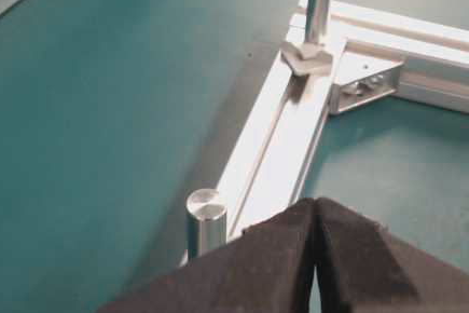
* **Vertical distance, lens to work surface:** 0.22 m
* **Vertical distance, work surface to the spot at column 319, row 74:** 0.02 m
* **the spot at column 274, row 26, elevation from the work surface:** 0.00 m
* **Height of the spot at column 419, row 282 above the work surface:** 0.16 m
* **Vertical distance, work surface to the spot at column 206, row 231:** 0.08 m
